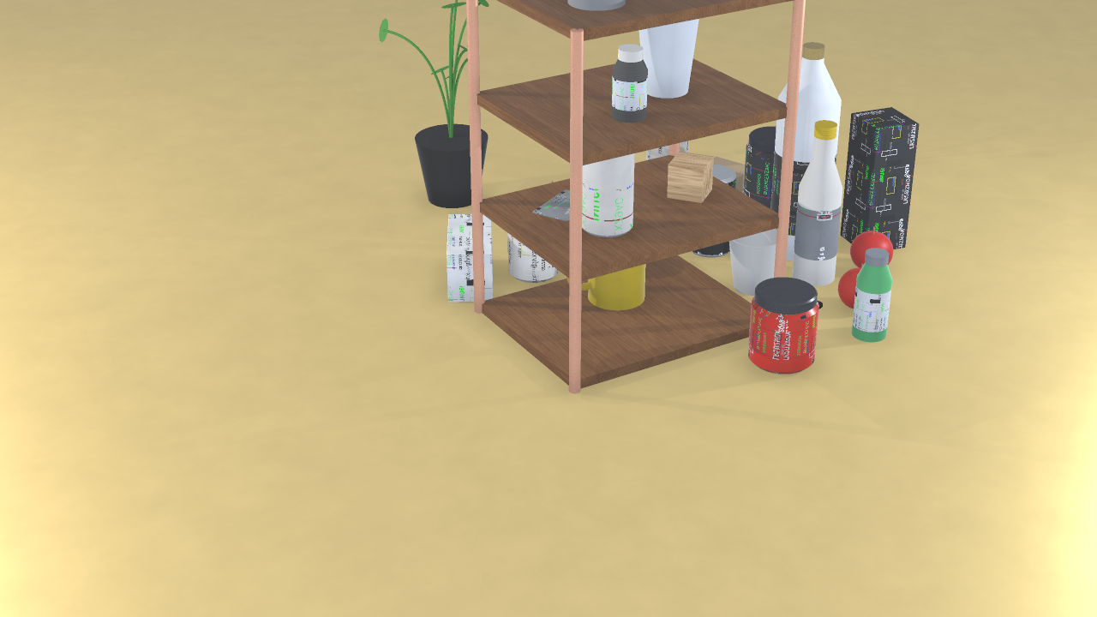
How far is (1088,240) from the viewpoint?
2388mm

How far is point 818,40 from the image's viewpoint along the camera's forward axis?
10.548 feet

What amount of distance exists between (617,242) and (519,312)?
219 millimetres

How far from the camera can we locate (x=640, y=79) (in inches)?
75.93

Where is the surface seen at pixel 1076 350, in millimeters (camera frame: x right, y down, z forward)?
(687, 55, 2091)

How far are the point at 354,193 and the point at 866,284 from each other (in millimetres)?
872

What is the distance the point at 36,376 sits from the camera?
6.683 ft

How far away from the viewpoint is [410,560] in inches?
66.73

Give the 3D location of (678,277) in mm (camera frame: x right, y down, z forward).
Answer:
(182, -44, 2252)

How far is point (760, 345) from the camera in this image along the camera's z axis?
2.029 metres

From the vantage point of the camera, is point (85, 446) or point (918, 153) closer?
point (85, 446)

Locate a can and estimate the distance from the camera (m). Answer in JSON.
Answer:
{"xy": [608, 196], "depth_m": 1.984}

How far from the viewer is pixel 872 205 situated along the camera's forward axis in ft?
7.578

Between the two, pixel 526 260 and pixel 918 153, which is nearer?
pixel 526 260

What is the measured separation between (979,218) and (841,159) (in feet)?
0.954

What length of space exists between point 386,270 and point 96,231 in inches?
18.45

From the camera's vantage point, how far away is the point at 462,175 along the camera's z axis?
2.462 m

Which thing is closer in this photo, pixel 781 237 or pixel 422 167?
pixel 781 237
